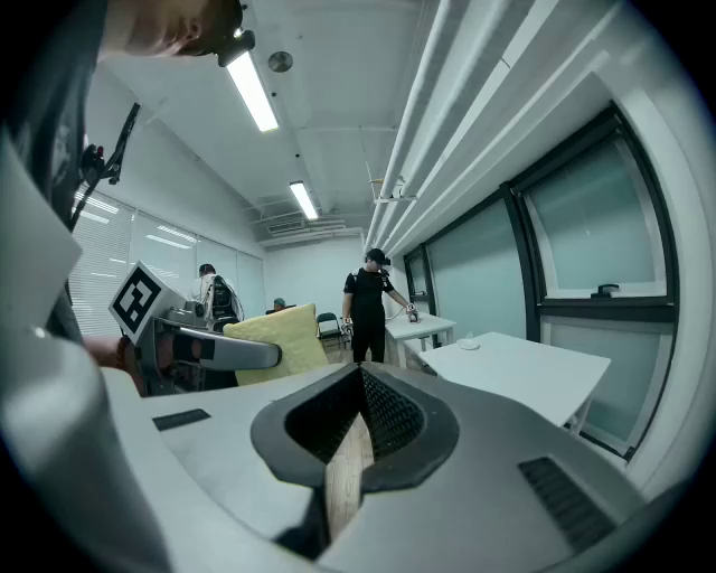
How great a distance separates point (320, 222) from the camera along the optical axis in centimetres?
405.9

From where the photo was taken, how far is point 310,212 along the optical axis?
120.66 inches

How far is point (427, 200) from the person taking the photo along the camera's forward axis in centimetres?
161.9

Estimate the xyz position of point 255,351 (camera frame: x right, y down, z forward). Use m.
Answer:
(-0.104, 0.069, 0.148)

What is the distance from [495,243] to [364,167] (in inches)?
98.84

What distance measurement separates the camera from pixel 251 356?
14.4cm

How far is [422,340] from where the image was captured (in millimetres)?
2129

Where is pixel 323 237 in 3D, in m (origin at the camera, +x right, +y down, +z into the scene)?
(-0.954, -1.244, 4.422)

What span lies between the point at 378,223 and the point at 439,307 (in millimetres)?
1528

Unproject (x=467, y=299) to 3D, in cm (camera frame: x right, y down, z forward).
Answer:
(122.3, 17.7, 172.3)

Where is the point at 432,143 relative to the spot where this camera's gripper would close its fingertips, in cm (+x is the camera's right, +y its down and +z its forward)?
(45.7, -91.4, 70.8)

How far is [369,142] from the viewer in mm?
2073

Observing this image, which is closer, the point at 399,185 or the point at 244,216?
the point at 399,185

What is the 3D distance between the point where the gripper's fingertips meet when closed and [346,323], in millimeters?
1631

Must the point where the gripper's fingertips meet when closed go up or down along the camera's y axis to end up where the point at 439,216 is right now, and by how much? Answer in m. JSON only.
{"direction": "up", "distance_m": 0.703}

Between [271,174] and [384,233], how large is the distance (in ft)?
7.56

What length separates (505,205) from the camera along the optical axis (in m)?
1.00

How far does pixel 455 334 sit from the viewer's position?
2.01 m

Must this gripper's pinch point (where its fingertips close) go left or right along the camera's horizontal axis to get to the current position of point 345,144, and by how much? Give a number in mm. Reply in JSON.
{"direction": "left", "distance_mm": 205}

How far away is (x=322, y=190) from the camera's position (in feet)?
10.47

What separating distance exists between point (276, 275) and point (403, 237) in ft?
11.22

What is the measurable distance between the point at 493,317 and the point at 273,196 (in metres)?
4.20

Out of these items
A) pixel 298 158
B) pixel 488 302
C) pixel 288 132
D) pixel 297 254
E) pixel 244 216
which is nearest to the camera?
pixel 488 302

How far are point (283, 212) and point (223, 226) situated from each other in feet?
4.96

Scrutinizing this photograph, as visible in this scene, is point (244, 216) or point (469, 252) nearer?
point (469, 252)

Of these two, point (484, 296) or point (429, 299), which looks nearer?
point (484, 296)

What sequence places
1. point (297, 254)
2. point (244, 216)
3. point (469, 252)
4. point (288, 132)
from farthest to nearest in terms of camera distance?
point (297, 254) → point (244, 216) → point (288, 132) → point (469, 252)
